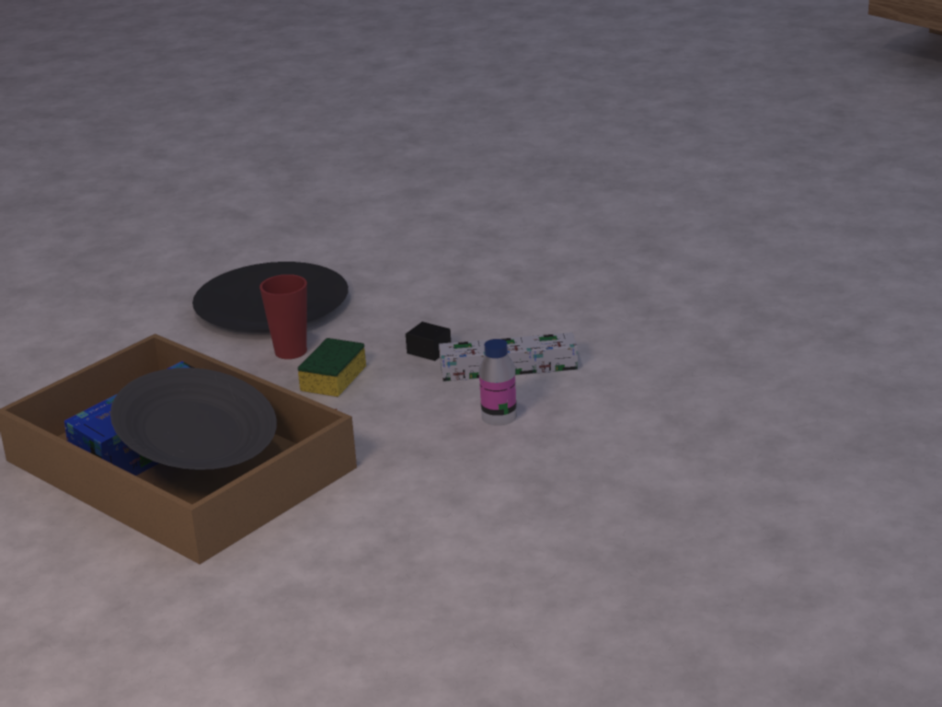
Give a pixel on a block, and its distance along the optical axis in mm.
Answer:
[427,340], 2311 mm

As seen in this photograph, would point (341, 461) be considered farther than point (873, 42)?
No

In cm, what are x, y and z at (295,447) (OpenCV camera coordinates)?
(-21.0, 11.3, 198.9)

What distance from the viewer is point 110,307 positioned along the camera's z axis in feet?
8.28

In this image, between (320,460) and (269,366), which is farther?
(269,366)

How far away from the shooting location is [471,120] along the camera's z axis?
3.17 meters

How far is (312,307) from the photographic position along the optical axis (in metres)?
2.48

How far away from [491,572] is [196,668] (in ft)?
1.14

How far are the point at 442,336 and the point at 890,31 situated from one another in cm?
165.0

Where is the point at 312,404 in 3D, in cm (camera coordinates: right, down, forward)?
(-19.9, 6.4, 208.0)

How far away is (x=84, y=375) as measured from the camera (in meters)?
2.19

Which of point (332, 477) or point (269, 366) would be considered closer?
point (332, 477)

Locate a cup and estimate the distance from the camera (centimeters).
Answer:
(286, 314), 230.7 centimeters

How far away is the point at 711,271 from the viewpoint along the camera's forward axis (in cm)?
253.3

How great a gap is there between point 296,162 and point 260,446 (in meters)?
1.10

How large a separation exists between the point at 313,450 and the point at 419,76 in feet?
5.12

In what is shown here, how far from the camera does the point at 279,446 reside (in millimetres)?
2132

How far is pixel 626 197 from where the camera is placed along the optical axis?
2.80 metres

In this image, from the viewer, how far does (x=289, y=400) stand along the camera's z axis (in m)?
2.11
